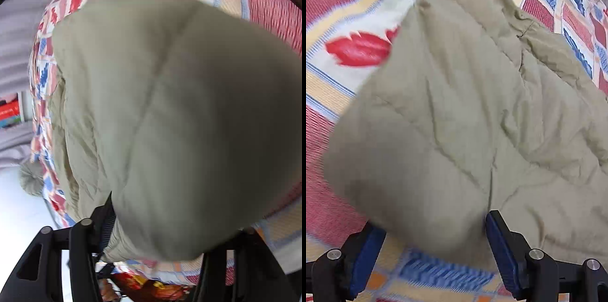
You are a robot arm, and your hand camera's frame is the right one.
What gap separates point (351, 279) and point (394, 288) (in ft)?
0.34

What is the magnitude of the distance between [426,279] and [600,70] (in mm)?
656

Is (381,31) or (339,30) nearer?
(339,30)

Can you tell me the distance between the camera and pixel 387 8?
0.17 metres

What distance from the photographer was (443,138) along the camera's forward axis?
0.497ft

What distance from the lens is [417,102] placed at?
14.5 centimetres

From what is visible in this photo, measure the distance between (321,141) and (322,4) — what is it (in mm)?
152

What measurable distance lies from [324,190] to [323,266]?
0.08 metres

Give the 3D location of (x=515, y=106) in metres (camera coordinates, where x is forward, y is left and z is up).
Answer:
(0.192, -0.058, 0.043)

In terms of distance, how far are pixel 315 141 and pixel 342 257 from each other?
10.2 centimetres

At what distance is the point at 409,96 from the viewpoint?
0.469ft

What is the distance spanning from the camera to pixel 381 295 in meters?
0.13

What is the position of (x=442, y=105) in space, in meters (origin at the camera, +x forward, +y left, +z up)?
(0.153, 0.011, 0.035)

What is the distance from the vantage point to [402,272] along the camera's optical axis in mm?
142

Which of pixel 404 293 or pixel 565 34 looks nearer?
pixel 404 293

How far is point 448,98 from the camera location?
0.517 feet

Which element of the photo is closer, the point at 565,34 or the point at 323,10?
the point at 323,10

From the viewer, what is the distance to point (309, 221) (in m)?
0.11

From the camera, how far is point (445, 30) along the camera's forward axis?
0.544 feet

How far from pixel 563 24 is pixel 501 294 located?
1.893 feet

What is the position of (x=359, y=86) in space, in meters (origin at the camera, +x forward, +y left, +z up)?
(0.152, 0.081, 0.056)
